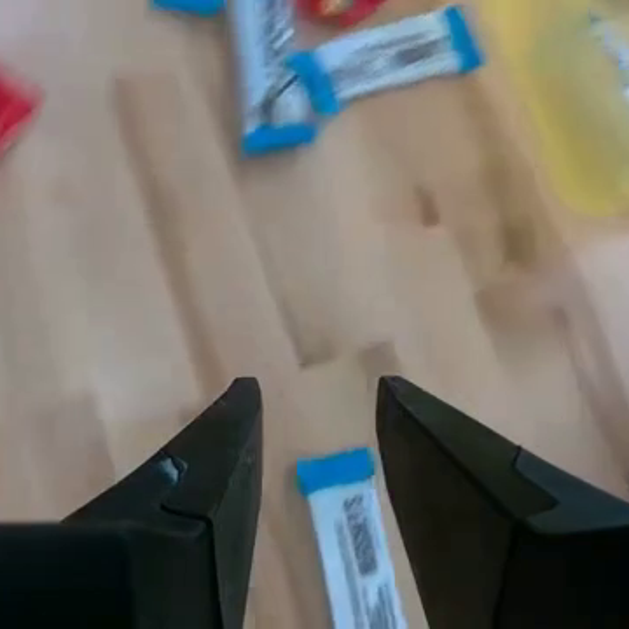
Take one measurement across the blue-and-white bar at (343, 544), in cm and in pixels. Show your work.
True span ≈ 2.9 cm
Opposite edges: (317, 549), (385, 537)
Span in the image = √((385 − 317)² + (549 − 537)²) = 69 px
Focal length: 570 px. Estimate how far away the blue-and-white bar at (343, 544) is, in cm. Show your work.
Distance = focal length × true span ÷ span in the image = 570 × 2.9 ÷ 69 = 24.0 cm
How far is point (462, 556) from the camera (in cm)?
7.2
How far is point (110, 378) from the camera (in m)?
0.240
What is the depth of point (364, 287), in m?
0.260
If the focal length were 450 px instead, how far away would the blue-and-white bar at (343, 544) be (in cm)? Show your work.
Distance = focal length × true span ÷ span in the image = 450 × 2.9 ÷ 69 = 18.9 cm
